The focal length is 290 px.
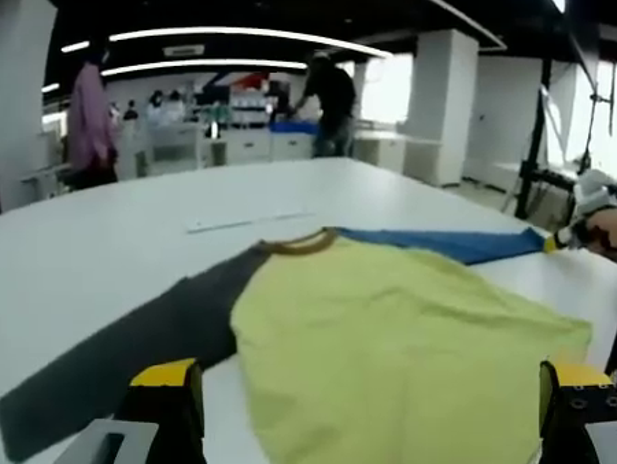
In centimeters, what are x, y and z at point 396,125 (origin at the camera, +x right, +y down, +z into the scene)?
(150.4, -191.1, 476.8)

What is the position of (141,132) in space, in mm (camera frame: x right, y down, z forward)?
(-1351, -765, 1930)

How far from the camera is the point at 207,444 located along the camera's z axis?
15.8 cm

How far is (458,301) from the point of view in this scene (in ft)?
1.000

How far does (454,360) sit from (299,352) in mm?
143

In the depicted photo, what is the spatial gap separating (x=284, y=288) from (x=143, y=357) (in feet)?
0.589

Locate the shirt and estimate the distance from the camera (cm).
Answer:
[399,358], 23.3 cm

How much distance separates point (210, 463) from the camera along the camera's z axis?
0.144 m

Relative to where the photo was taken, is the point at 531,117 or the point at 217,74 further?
the point at 217,74

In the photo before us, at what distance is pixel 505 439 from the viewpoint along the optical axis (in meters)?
0.137

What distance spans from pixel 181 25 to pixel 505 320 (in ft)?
18.094

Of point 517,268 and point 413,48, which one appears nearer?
point 517,268

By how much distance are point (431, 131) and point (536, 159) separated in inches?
149.69

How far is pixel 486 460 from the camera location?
0.127m

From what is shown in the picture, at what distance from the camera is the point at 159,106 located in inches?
198.56

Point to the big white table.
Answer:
(84, 262)

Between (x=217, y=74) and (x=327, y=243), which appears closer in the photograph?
(x=327, y=243)

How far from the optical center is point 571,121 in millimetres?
2918

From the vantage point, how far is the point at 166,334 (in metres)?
0.261
